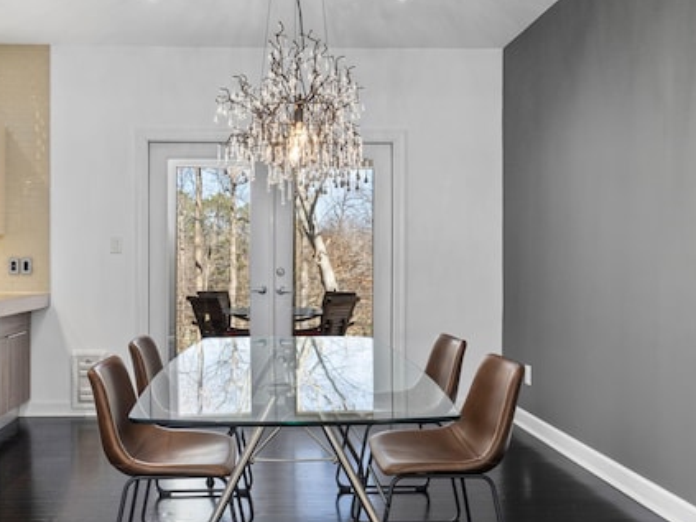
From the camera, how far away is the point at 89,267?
18.5 feet

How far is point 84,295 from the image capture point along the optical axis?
18.5 ft

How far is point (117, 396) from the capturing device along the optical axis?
2.61 m

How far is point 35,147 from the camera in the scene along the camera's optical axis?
561cm

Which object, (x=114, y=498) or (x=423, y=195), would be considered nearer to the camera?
(x=114, y=498)

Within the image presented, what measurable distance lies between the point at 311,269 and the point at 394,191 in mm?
875

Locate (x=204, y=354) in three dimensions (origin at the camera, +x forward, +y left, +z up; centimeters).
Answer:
(338, 65, -43)

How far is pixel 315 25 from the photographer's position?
5.27 metres

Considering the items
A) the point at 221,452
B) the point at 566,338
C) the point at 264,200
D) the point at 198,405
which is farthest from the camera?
the point at 264,200

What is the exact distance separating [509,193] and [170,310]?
2742 mm

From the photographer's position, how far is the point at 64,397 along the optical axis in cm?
561

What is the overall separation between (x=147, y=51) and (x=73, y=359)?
239 cm

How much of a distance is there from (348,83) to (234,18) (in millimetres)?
1722

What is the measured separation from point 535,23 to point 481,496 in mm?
3220

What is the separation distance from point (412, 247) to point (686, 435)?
2.87m

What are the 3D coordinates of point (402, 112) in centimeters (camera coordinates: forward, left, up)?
(587, -42, 114)

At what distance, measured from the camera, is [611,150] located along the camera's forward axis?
4.10 metres

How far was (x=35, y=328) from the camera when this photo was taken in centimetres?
559

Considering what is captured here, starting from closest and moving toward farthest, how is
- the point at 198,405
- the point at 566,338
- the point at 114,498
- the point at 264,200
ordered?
1. the point at 198,405
2. the point at 114,498
3. the point at 566,338
4. the point at 264,200

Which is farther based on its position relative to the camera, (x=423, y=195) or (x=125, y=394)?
(x=423, y=195)

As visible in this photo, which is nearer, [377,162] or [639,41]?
[639,41]

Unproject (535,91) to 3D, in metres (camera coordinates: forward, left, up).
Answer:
(5.21, -1.27, 1.15)

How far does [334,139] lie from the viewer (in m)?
3.67
